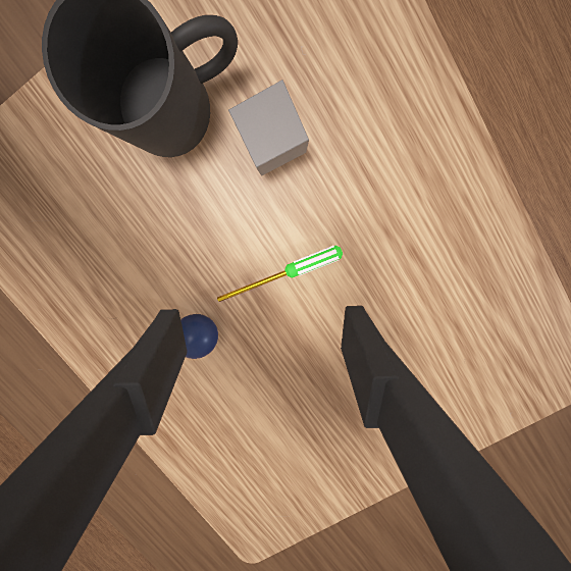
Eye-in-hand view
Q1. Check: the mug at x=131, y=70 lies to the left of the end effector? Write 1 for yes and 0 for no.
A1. 1

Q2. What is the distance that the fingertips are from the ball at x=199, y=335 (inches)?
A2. 5.1 in

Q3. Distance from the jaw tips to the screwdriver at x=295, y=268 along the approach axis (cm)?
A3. 12.3 cm

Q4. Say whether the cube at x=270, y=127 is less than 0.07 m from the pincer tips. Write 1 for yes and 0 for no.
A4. 0

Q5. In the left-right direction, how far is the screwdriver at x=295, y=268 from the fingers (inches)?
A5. Right by 0.9 in

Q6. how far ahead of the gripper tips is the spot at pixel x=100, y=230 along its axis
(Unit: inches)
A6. 6.0 in

